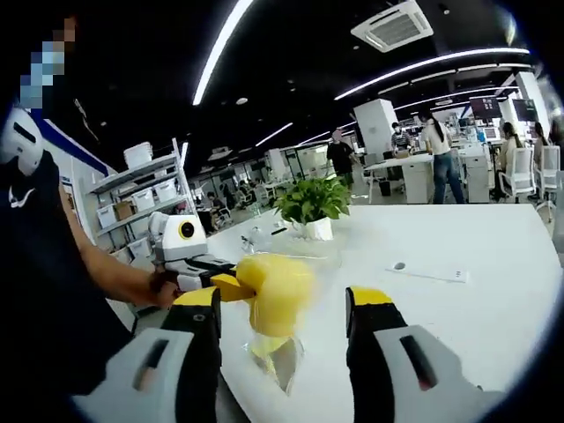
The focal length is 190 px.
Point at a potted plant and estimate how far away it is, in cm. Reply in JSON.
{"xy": [315, 202], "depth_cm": 81.6}
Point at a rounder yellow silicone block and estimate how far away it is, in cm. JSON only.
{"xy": [270, 313], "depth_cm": 12.3}
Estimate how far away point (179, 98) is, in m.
2.287
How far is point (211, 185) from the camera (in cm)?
557.7
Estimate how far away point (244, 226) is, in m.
1.778
